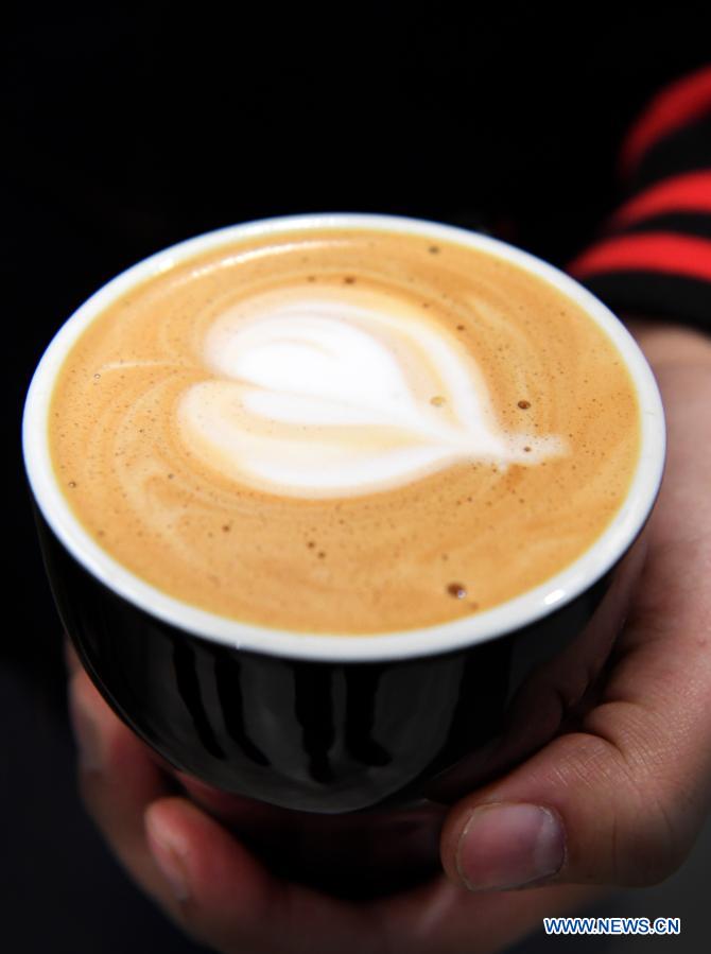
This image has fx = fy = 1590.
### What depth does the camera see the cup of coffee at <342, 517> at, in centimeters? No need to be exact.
Close to 24 cm.

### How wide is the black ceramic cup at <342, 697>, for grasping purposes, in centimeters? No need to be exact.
Somewhere near 10 cm.

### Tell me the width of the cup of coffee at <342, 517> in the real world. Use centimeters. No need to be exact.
The cup of coffee at <342, 517>: about 9 cm.

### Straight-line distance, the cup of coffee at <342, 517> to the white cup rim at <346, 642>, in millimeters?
Around 28 mm.

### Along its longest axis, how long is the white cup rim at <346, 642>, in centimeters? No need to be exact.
That's around 9 cm.

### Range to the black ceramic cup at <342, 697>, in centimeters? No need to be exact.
The black ceramic cup at <342, 697> sits about 22 cm away.

